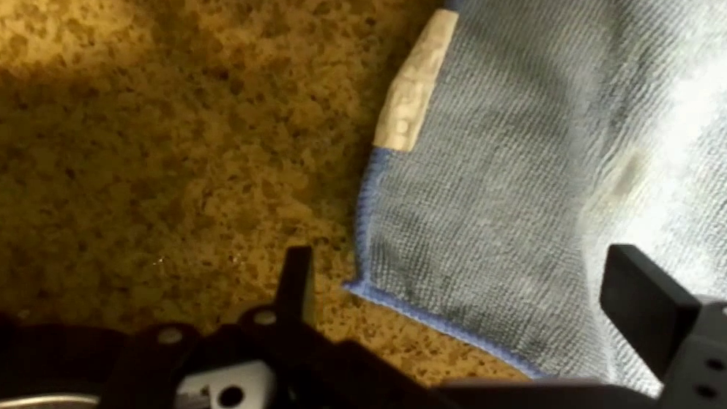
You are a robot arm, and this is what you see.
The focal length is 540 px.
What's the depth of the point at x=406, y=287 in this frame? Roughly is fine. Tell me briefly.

About 189 millimeters.

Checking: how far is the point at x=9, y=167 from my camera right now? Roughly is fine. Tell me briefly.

Maybe 187 millimeters.

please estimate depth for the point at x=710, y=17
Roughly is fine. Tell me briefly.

Roughly 178 millimeters from the viewpoint.

